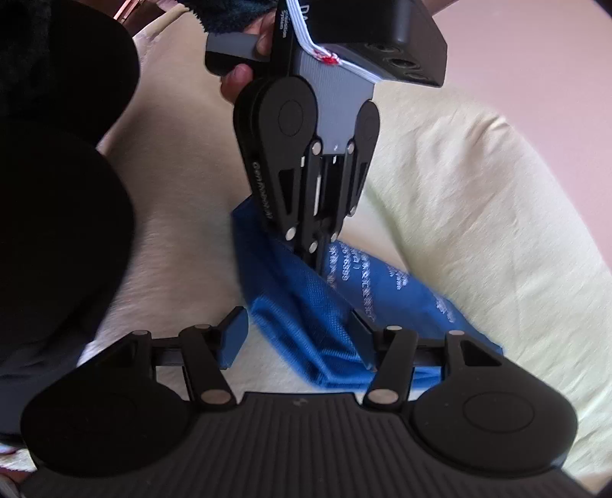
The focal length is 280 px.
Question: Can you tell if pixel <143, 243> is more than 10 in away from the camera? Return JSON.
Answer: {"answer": false}

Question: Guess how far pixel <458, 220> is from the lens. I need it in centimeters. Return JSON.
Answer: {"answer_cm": 58.6}

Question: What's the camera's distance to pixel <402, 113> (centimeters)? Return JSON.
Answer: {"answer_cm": 72.4}

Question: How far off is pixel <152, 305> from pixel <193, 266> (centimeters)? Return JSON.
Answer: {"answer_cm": 3.8}

